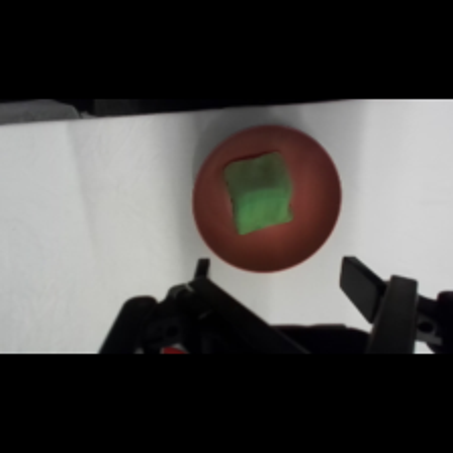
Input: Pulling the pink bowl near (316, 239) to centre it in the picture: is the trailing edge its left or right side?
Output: Right.
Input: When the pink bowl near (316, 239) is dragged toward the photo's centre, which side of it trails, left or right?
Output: Right.
